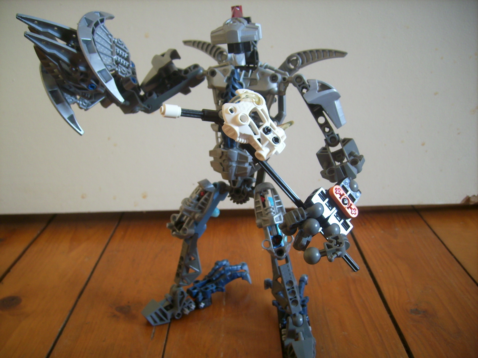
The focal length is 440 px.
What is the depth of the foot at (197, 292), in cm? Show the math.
Opposite edges: (146, 318), (247, 264)
Real size ≈ 10.7 cm
Size in pixels = sqrt((247 - 146)^2 + (318 - 264)^2) = 115 px
Depth = focal length * real size / size in pixels = 440 * 10.7 / 115 = 40.9 cm
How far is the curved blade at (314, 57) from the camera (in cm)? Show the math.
Opposite edges: (278, 67), (346, 53)
Real size ≈ 5.1 cm
Size in pixels = sqrt((346 - 278)^2 + (67 - 53)^2) = 69 px
Depth = focal length * real size / size in pixels = 440 * 5.1 / 69 = 32.5 cm
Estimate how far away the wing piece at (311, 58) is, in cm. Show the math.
Opposite edges: (278, 67), (346, 53)
Real size ≈ 5.1 cm
Size in pixels = sqrt((346 - 278)^2 + (67 - 53)^2) = 69 px
Depth = focal length * real size / size in pixels = 440 * 5.1 / 69 = 32.5 cm
